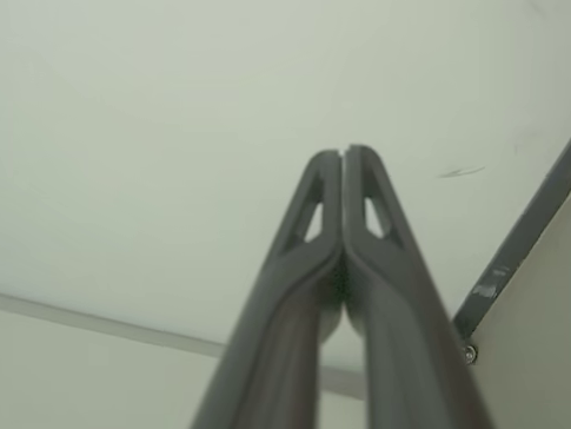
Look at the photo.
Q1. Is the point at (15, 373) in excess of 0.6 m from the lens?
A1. yes

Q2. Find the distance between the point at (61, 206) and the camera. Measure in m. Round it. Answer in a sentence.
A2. From where the picture was taken, the point at (61, 206) is about 0.92 m away.

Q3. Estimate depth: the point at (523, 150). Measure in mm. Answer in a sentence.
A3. In this image, the depth of the point at (523, 150) is roughly 822 mm.

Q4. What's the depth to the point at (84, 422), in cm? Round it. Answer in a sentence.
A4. Looking through the camera, the point at (84, 422) is about 93 cm away.

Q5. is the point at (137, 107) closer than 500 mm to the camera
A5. no

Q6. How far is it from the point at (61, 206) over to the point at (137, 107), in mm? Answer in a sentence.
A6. The point at (61, 206) and the point at (137, 107) sit about 226 mm from each other.

